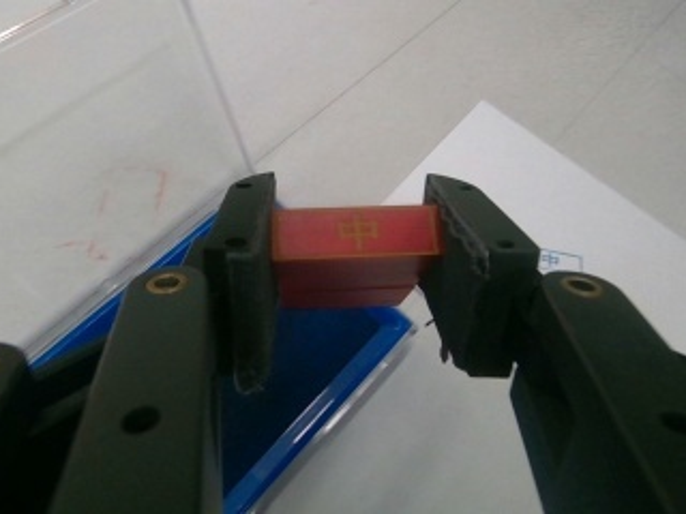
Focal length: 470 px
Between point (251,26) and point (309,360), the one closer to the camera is point (309,360).
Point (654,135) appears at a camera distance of 244 millimetres.
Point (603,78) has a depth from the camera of 256 millimetres.
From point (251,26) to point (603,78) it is 189 millimetres.
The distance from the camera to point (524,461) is 171 millimetres.
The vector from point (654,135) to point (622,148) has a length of 22 millimetres.
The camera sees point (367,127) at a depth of 221 millimetres.
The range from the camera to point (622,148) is 238 millimetres.
